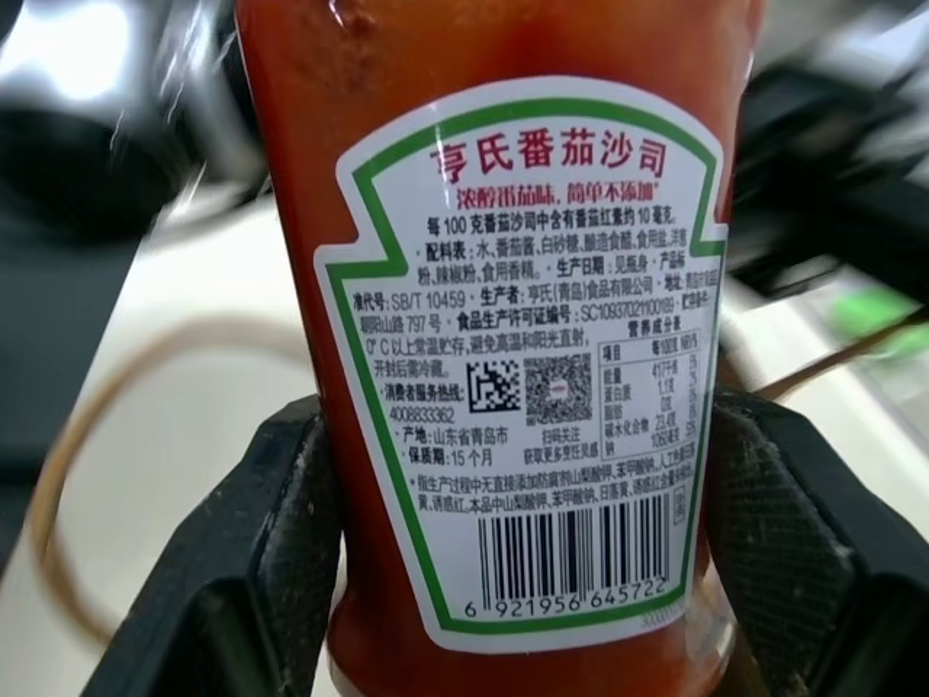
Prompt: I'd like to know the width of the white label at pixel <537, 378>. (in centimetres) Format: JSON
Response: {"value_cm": 4.6}

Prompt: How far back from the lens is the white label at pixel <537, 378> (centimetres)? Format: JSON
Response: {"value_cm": 6.3}

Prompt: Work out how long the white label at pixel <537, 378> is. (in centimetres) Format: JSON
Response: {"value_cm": 6.6}

